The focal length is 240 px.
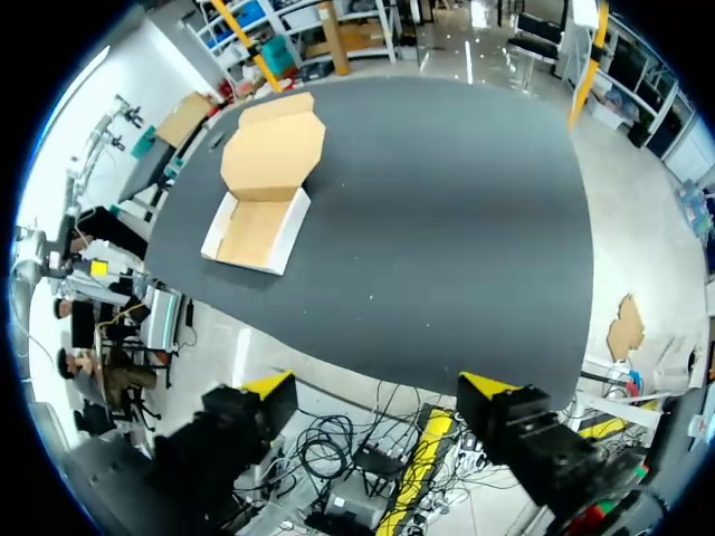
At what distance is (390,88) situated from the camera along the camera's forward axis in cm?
43.9

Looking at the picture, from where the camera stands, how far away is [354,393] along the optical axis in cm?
98.8

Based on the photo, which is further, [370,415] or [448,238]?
[370,415]

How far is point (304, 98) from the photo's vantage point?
297mm

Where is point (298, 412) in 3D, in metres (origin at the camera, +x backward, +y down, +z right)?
(-0.944, 0.593, -0.351)

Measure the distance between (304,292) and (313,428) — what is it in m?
0.869

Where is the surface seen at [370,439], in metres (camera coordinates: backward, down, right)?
(-0.860, 0.664, -0.014)

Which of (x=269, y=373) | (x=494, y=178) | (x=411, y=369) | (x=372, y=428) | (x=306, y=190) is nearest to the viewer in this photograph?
(x=411, y=369)

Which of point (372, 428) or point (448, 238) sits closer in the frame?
point (448, 238)

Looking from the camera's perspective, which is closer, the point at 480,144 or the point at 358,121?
the point at 480,144

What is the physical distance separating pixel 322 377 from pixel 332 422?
22.7 cm

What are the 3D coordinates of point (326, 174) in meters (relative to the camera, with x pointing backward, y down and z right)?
(-0.396, -0.207, -0.087)

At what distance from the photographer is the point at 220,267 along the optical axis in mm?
403

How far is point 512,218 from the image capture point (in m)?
0.309

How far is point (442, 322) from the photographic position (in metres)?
0.298

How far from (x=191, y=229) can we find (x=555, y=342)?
2.627 ft

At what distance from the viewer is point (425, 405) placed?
91.7cm

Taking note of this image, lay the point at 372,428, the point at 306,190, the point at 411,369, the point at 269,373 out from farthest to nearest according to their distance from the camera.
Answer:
the point at 269,373
the point at 372,428
the point at 306,190
the point at 411,369

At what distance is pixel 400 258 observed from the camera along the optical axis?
1.079 ft

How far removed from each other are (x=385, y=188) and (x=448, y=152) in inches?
5.50

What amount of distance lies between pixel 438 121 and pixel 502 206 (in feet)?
0.765

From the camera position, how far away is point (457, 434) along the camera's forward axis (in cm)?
86.0

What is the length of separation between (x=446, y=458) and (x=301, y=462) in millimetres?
684
